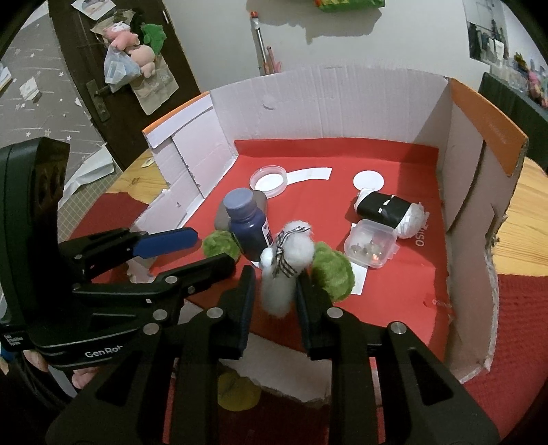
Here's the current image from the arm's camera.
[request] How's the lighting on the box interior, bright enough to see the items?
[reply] Yes, bright and clear.
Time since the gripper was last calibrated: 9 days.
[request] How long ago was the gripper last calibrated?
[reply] The gripper was last calibrated 9 days ago.
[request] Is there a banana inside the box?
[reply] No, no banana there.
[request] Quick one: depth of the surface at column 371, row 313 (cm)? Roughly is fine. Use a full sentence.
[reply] Relative to the camera, the surface at column 371, row 313 sits at a depth of 11 cm.
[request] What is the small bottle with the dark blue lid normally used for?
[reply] It is normally used to hold a small amount of liquid or other contents.
